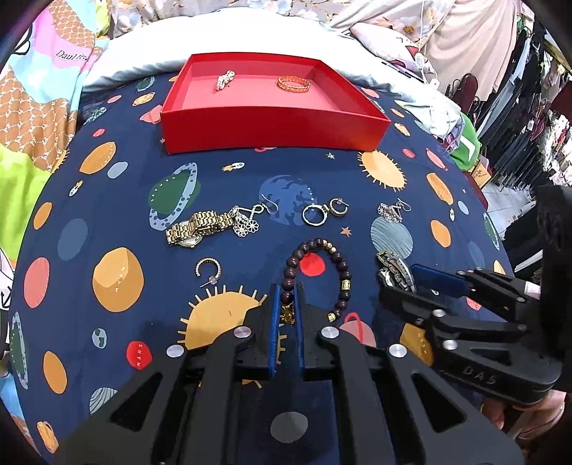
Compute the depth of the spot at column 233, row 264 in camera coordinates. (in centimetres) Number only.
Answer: 14.8
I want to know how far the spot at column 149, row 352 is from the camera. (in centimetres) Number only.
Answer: 10.4
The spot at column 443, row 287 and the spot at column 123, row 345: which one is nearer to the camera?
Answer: spot at column 123, row 345
